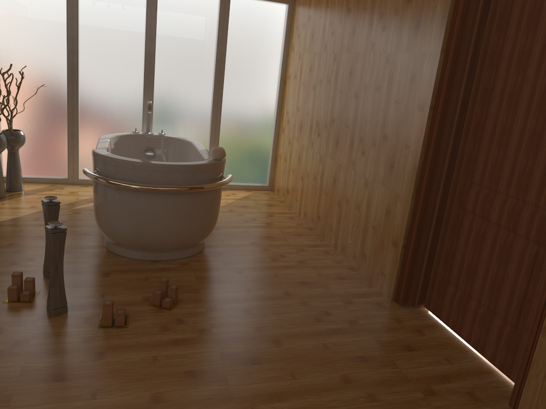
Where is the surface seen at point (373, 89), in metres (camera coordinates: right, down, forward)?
(0.69, -0.78, 3.22)

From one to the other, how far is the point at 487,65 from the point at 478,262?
1020 millimetres

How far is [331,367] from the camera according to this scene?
221 centimetres

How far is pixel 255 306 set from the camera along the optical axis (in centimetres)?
270

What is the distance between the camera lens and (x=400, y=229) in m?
2.87

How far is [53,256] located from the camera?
229 centimetres

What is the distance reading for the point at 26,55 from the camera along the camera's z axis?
4272 mm

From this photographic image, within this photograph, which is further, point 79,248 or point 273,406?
point 79,248

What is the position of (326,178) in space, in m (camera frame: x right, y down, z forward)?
(0.44, -0.22, 3.93)

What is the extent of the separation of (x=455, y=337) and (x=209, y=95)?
3.35 metres

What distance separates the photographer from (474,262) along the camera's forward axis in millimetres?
2491

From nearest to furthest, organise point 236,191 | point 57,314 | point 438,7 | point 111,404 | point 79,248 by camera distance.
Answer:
point 111,404, point 57,314, point 438,7, point 79,248, point 236,191

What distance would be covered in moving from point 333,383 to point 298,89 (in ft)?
10.3

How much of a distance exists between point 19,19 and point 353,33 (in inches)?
116

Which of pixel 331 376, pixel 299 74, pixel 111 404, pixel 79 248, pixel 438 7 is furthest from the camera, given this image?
pixel 299 74

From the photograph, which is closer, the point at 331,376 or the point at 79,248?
the point at 331,376

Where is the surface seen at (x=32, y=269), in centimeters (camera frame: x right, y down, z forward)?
(-144, 39, 283)

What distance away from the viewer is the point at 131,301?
260cm

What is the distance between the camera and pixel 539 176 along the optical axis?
2.12 m

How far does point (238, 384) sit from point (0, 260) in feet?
5.91

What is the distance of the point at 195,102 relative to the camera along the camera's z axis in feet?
15.8

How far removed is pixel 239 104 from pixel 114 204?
2.39 meters

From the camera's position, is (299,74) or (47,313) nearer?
(47,313)
